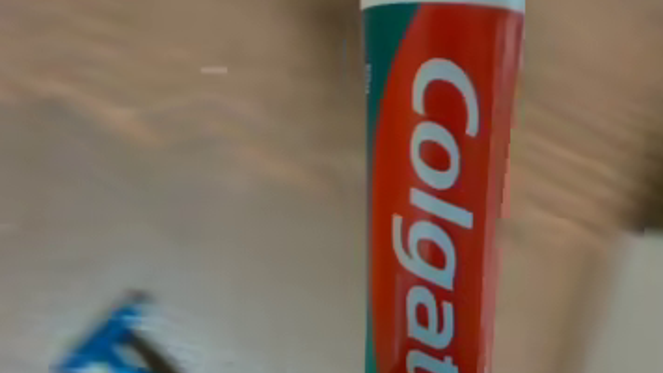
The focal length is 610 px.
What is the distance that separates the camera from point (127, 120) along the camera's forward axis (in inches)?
11.41

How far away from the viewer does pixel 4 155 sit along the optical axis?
28.4 cm

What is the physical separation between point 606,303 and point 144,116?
0.246 metres

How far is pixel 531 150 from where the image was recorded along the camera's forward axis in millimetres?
310

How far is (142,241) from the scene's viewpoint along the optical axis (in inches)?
11.37

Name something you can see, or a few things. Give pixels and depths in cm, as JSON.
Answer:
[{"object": "red-and-teal Colgate toothpaste tube", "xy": [446, 179], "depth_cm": 7.0}]

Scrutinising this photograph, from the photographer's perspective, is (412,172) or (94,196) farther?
(94,196)

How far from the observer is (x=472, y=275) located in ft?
0.232

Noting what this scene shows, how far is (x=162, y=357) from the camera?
288 millimetres

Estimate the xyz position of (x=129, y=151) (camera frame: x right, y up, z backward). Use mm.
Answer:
(-90, 15, -290)

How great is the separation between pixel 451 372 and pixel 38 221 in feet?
0.842

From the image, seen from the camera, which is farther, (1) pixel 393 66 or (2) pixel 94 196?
(2) pixel 94 196

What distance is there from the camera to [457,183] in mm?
70

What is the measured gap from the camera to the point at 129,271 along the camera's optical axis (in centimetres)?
28.8

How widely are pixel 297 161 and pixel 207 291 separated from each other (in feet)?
0.242

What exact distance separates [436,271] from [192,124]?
0.779 feet

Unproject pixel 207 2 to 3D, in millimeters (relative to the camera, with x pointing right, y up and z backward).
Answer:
(-57, 86, -295)
